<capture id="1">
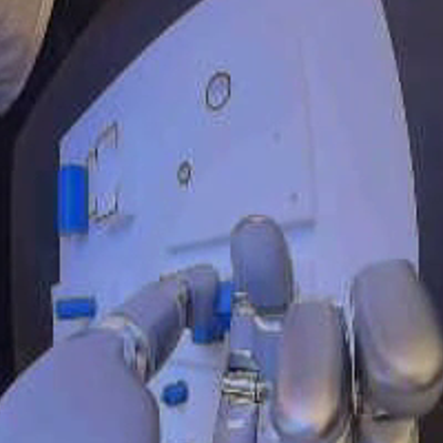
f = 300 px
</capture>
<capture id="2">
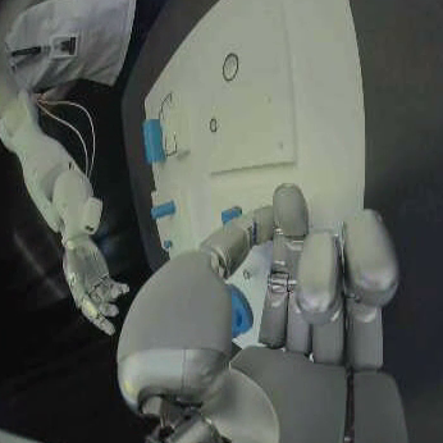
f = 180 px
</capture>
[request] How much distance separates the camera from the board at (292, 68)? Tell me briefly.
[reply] About 4.3 in.
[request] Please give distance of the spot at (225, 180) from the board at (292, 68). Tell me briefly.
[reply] Just about 4.4 in.
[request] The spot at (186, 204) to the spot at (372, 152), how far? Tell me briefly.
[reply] Roughly 9.3 in.
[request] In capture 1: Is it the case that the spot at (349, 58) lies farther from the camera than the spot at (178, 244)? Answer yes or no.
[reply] No.
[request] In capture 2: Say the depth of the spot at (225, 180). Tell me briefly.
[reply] 7.5 in.
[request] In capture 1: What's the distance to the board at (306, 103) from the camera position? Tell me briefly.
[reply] Depth: 6.7 in.
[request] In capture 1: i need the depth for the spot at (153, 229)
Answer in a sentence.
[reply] I'd say 9.2 in.
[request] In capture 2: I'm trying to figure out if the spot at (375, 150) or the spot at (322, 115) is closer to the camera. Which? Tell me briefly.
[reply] The spot at (375, 150).
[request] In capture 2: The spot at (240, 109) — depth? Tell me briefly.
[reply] Somewhere near 5.9 in.
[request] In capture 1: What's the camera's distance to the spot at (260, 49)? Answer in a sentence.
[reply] It's 7.6 in away.
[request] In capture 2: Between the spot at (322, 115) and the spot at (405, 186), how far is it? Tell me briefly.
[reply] Somewhere around 2.8 in.
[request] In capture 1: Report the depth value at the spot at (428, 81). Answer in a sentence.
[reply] The depth is 5.3 in.
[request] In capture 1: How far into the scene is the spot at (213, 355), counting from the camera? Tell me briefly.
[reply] Estimated at 7.1 in.
